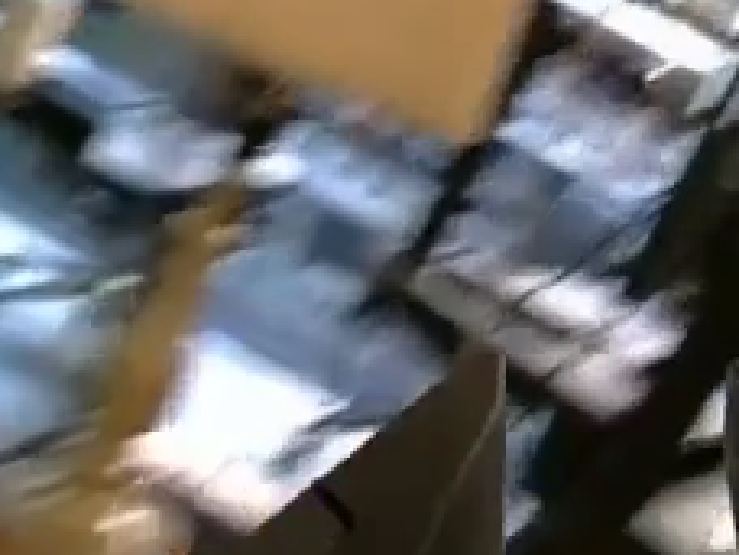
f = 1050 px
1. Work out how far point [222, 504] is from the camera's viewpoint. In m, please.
approximately 0.849 meters
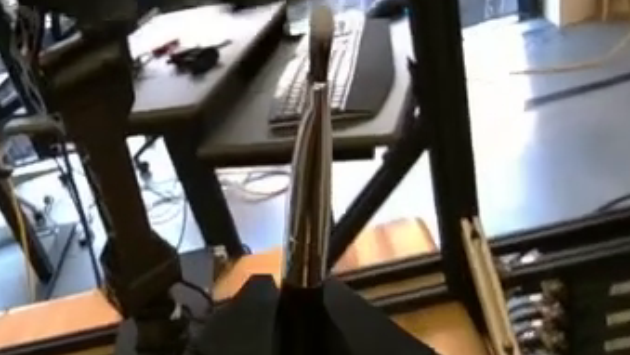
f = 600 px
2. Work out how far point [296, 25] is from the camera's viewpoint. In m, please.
approximately 1.464 meters
